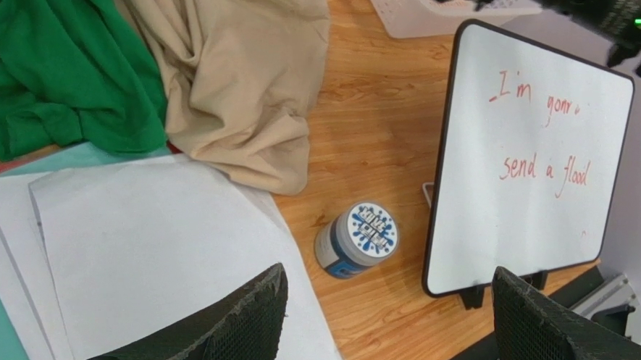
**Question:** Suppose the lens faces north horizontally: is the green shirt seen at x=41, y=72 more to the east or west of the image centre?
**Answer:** west

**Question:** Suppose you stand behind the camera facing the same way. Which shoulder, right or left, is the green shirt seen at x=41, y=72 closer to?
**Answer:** left

